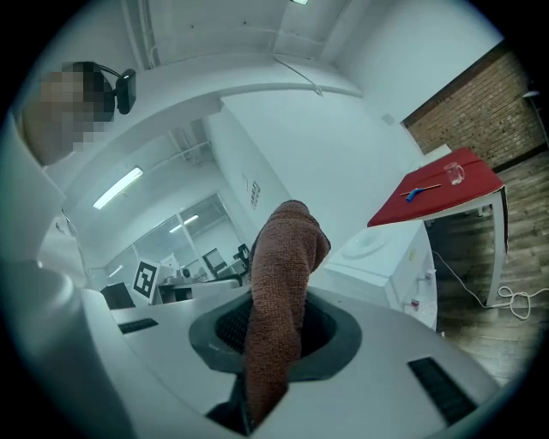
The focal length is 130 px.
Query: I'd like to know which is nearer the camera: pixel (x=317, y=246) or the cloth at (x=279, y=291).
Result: The cloth at (x=279, y=291)
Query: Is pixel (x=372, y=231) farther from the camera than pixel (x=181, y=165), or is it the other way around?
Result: Pixel (x=181, y=165)
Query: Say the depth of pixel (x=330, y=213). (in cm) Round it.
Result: Around 71 centimetres
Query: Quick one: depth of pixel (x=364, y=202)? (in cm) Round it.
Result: Around 81 centimetres
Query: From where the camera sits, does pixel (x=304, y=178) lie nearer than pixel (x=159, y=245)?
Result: Yes
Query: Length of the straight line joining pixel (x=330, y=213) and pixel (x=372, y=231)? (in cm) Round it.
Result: Around 30 centimetres
